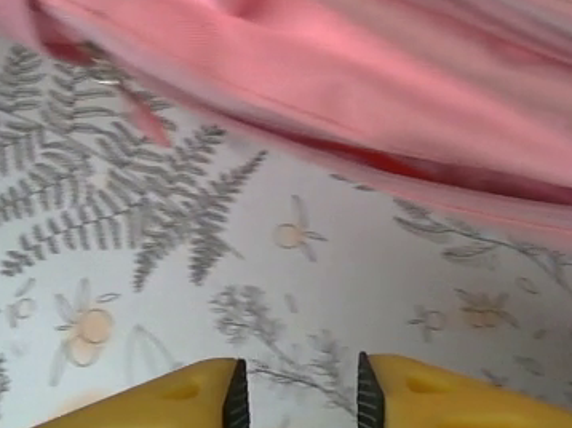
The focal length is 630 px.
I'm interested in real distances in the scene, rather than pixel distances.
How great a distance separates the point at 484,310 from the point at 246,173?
0.087 m

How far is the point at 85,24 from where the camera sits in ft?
0.455

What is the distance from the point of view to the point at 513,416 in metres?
0.073

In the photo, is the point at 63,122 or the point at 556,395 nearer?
the point at 556,395

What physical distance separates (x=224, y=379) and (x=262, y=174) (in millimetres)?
131

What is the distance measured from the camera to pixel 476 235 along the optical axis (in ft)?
0.651

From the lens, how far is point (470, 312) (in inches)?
7.58

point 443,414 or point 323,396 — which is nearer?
point 443,414

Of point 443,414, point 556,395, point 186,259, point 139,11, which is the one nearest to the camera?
point 443,414

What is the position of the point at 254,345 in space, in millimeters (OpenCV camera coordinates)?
(-9, 40, 195)

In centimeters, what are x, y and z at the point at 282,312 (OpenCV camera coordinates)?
(-0.1, 3.0, 19.7)

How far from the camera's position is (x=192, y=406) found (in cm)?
7.7

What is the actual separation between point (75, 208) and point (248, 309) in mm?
68

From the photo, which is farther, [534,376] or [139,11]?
[534,376]

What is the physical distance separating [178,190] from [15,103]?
2.85 inches

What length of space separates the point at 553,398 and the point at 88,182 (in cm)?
16.1

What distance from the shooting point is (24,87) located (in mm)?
227

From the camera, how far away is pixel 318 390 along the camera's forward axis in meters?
0.190

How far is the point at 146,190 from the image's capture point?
8.36 inches

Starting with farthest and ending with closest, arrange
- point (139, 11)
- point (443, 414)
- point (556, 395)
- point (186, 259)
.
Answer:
point (186, 259) > point (556, 395) > point (139, 11) > point (443, 414)

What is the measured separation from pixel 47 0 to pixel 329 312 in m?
0.119

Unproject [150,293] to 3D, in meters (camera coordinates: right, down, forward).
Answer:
(-0.043, 0.025, 0.202)

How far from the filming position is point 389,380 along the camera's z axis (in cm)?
8.3
